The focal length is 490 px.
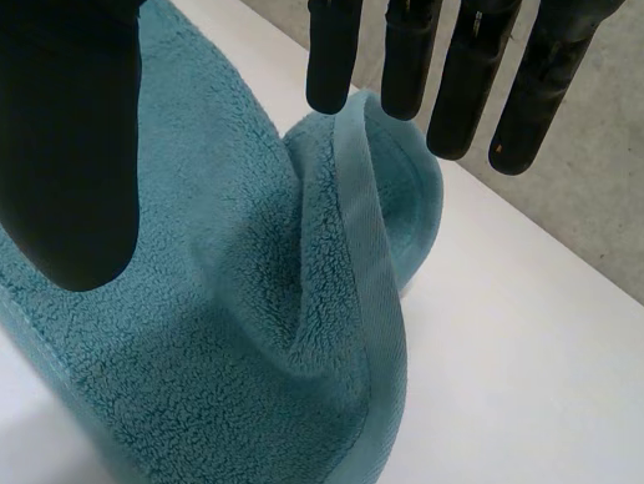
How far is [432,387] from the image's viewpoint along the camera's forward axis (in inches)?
12.09

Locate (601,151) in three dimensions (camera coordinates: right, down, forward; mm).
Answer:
(339, -110, 587)

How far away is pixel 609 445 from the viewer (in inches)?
13.29

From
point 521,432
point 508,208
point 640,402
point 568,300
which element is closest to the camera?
point 521,432

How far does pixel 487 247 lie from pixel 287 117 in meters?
0.251

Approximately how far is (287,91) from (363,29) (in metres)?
0.199

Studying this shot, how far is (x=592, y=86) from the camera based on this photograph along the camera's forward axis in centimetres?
57.3

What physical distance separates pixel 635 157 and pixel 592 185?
5.6cm

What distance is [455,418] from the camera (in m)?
0.294

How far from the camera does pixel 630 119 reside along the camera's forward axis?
1.848ft

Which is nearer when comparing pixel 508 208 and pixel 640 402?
pixel 640 402

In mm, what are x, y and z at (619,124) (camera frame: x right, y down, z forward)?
(352, -139, 570)

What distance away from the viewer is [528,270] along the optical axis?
0.521 metres

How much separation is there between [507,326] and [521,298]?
0.064 metres

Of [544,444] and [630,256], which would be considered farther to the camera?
[630,256]

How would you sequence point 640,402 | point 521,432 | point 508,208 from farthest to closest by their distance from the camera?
point 508,208, point 640,402, point 521,432

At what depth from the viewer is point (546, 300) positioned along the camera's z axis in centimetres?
48.4

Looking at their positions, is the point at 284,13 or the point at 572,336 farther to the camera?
the point at 284,13

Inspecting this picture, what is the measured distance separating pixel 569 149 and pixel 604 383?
313 mm

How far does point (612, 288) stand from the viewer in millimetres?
600

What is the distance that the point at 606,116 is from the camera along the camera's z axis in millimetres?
575

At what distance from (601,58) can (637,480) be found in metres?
0.459

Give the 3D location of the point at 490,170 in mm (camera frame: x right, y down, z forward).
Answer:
(226, -97, 657)
